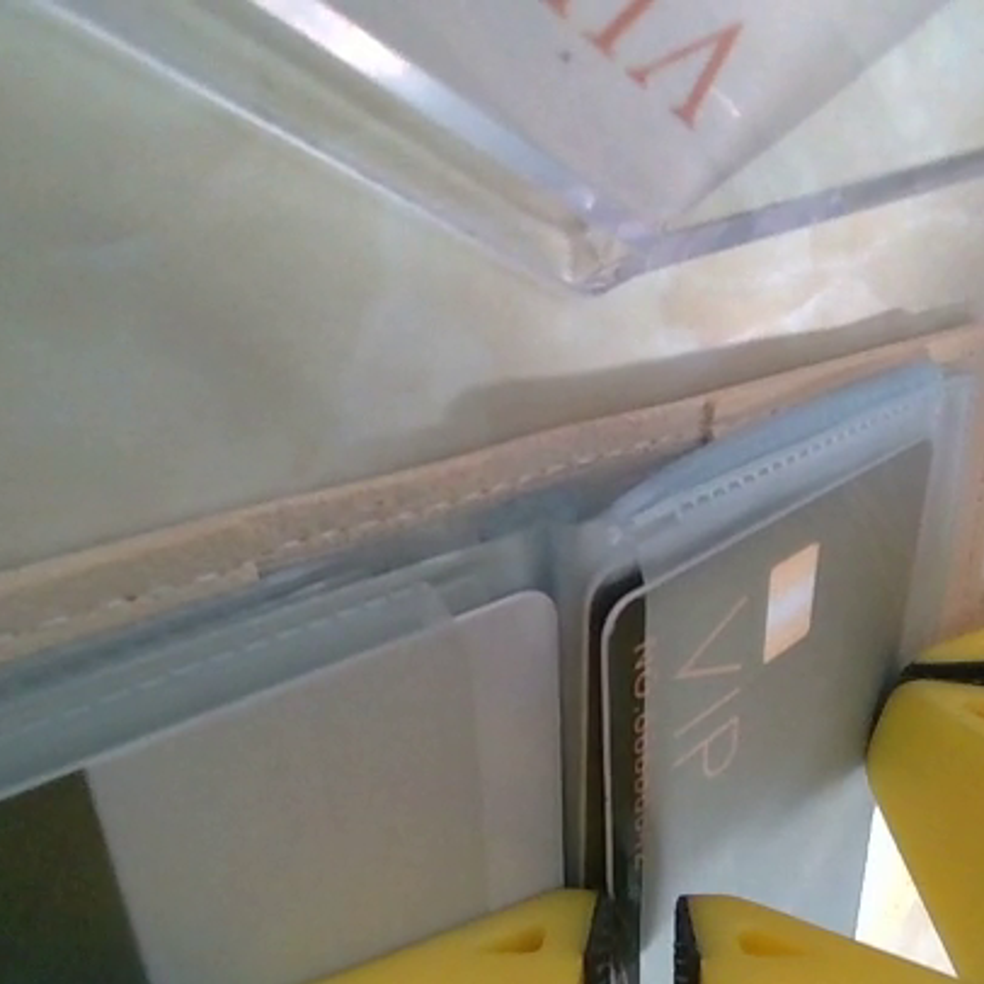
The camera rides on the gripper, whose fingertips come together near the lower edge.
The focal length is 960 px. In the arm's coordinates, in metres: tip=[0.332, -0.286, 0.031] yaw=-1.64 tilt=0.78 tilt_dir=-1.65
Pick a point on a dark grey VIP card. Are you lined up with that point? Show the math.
Dark grey VIP card: pixel (747, 665)
Where the gripper would land if it went straight down: (627, 923)
Error right in the image ≈ 0.018 m
Error up in the image ≈ 0.021 m
Image right, in the arm's axes = (cos(yaw), sin(yaw)) = (cos(-1.64), sin(-1.64)) = (-0.069, -0.998)
Image up, in the arm's axes = (-sin(yaw), cos(yaw)) = (0.998, -0.069)
Move = error right * image right + error up * image up = 0.018 * (-0.069, -0.998) + 0.021 * (0.998, -0.069) = (0.020, -0.019) m
Target = tip + move = (0.332, -0.286) + (0.020, -0.019) = (0.352, -0.305) m
Distance to move = sqrt(0.020^2 + (-0.019)^2) = 0.028 m
Lined up (within 0.02 m)? 0.028 >= 0.02, so no
